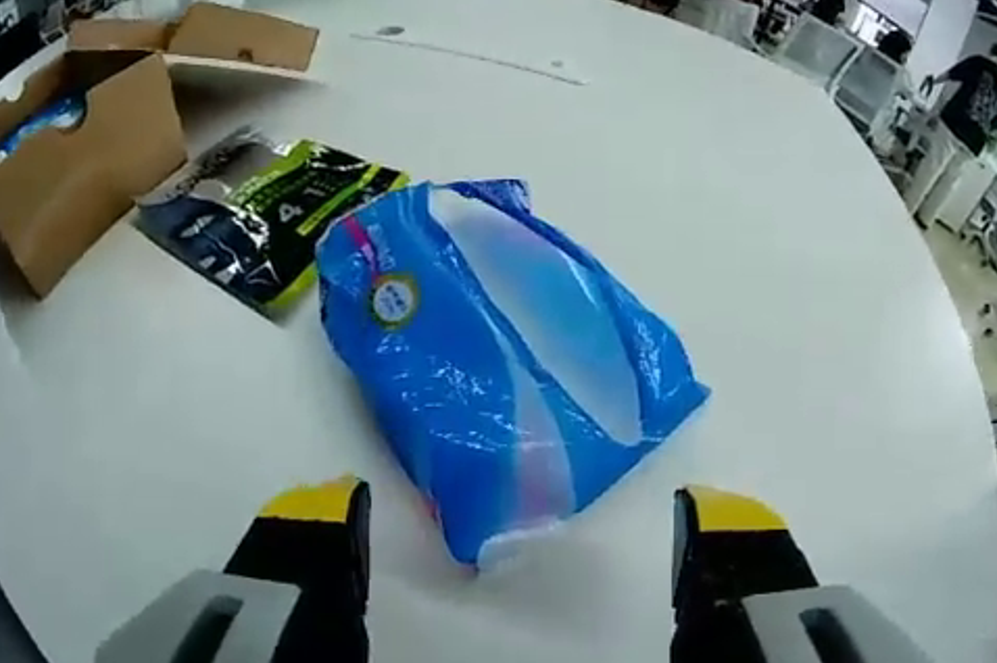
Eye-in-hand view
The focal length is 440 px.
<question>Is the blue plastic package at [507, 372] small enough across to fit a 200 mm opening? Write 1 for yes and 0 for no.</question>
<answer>1</answer>
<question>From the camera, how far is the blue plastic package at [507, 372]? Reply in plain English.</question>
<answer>The depth of the blue plastic package at [507, 372] is 122 mm.</answer>
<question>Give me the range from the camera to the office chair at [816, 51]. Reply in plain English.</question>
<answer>Relative to the camera, the office chair at [816, 51] sits at a depth of 1680 mm.</answer>
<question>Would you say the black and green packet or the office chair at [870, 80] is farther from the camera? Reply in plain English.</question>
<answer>Given the black and green packet and the office chair at [870, 80], the farther one from the lens is the office chair.</answer>
